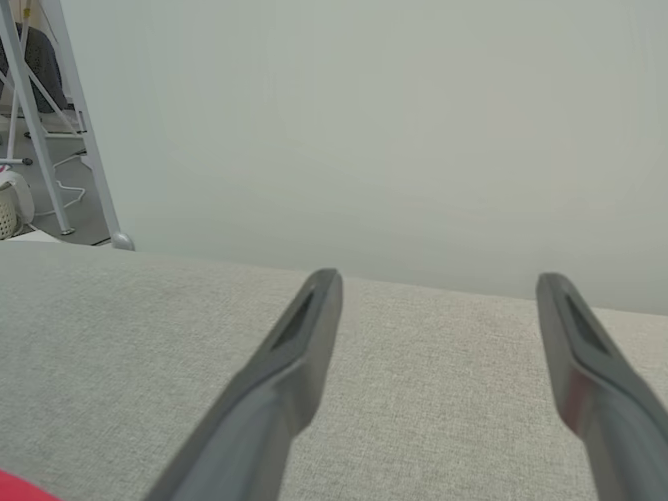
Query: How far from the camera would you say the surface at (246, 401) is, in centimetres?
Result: Approximately 7.8 centimetres.
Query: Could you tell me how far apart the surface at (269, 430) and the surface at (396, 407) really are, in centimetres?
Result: Approximately 24.5 centimetres.
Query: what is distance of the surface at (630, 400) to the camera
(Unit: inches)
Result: Approximately 2.7 inches.
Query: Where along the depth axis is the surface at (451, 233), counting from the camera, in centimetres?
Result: Approximately 61.5 centimetres.
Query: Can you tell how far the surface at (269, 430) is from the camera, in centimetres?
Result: Approximately 7.6 centimetres.
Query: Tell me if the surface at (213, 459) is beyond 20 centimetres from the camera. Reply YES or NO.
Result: NO.
